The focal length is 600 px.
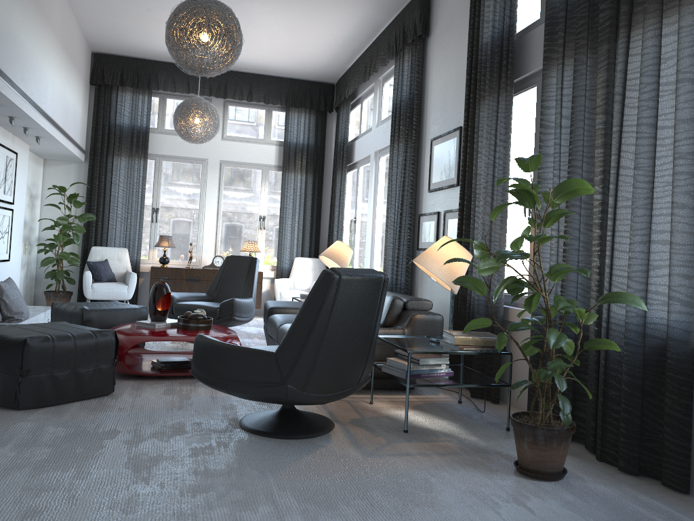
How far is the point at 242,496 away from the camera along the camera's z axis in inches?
83.7

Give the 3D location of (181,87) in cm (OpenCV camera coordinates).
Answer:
(-218, -196, 790)

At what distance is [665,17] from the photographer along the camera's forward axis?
2628mm

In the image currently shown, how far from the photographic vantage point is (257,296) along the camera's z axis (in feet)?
25.6

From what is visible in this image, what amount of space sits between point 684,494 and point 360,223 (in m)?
5.36

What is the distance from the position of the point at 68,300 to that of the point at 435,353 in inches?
219

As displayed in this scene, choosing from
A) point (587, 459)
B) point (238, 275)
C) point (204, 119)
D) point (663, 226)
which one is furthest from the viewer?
point (204, 119)

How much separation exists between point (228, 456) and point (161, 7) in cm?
508

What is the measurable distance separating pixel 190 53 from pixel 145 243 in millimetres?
4302

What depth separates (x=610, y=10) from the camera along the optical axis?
9.55 ft

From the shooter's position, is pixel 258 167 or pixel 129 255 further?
pixel 258 167

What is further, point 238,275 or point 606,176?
point 238,275

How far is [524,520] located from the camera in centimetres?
204

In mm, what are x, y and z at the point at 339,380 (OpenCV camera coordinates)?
(-33, 670, 2787)

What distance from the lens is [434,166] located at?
512cm

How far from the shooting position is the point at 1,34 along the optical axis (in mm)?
4131

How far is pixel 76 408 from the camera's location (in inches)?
124

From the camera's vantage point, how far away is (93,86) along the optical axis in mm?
7795

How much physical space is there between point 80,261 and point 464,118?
5.46 metres

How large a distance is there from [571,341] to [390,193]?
346cm

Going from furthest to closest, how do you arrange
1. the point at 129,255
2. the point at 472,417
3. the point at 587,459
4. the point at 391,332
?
the point at 129,255 > the point at 391,332 > the point at 472,417 > the point at 587,459

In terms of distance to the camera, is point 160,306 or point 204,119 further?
point 204,119

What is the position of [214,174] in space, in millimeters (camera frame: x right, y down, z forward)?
(-1802, -838, 8168)
